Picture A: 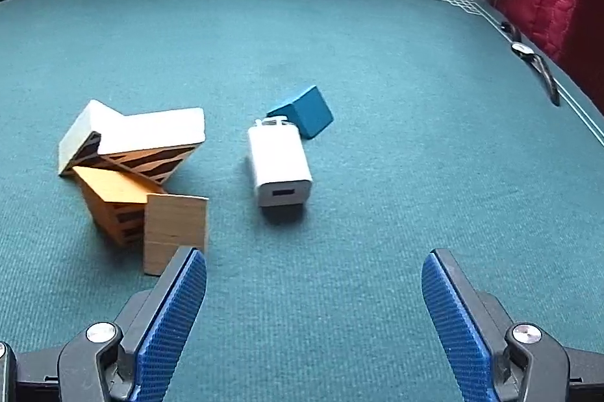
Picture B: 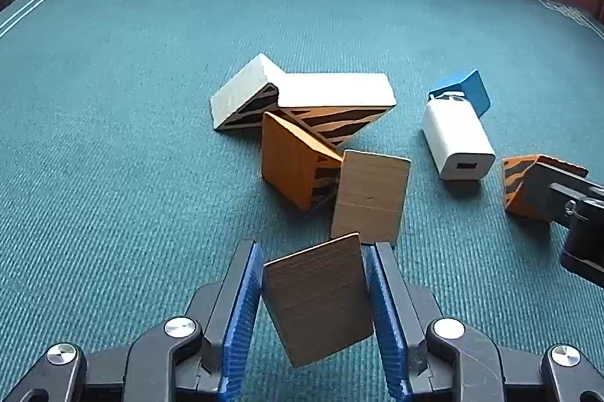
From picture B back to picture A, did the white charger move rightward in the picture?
no
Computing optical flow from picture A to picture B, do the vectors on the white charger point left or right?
right
